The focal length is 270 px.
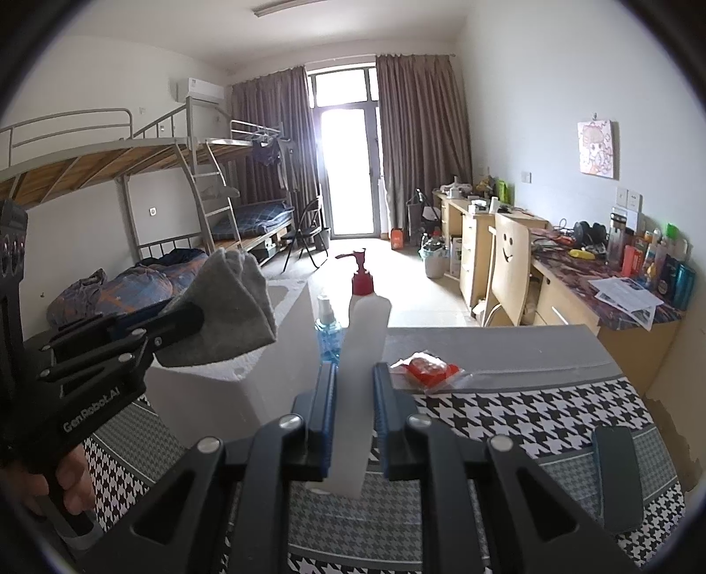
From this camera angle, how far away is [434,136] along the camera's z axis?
2.896m

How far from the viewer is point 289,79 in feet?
8.895

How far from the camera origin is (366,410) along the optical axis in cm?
11.1

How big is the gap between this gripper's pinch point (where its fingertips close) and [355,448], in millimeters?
37

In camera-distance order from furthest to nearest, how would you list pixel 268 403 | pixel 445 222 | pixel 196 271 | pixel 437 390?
pixel 445 222 → pixel 196 271 → pixel 437 390 → pixel 268 403

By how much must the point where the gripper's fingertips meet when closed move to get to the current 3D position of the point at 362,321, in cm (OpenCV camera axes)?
(0.4, -2.6, 1.1)

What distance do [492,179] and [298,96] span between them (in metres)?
2.685

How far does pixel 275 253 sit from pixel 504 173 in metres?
2.680

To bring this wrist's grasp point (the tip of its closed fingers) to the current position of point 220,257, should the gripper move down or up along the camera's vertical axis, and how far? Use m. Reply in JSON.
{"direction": "up", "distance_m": 0.063}

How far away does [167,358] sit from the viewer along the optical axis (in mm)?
139

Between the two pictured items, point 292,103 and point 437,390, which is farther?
point 292,103

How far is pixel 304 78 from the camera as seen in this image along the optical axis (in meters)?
2.689

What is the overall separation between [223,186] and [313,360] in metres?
1.921

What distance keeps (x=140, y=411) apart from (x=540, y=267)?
1097 millimetres

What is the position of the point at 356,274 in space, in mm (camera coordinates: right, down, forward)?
(4, -30, 299)

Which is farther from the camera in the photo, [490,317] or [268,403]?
[490,317]

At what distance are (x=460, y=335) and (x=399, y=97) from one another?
3.525 m

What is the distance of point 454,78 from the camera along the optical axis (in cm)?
243.6

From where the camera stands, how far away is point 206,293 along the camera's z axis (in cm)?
15.1

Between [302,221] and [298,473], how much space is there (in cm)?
321.7

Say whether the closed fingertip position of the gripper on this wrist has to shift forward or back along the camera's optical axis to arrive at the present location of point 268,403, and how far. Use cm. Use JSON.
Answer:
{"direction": "forward", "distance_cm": 9.0}

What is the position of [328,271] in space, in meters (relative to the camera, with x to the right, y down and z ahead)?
(-0.248, -0.312, 2.800)

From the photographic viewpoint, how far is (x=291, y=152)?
122.89 inches

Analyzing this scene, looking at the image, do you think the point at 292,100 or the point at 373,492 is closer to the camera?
the point at 373,492

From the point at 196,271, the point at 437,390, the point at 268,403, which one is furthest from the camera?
the point at 196,271

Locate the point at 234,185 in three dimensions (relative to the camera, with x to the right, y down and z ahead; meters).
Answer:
(-1.736, -1.698, 3.444)

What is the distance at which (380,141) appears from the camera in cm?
313.2
